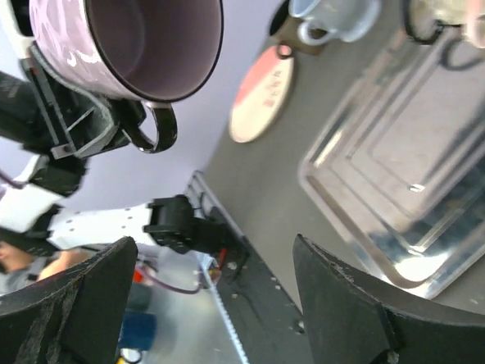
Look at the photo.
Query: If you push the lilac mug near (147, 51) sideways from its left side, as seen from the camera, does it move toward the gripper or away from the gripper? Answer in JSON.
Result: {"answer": "toward the gripper"}
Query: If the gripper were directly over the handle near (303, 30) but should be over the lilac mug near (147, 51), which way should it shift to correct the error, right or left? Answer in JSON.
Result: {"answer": "left"}
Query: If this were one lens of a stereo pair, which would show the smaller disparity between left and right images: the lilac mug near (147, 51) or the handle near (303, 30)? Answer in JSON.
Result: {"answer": "the handle"}
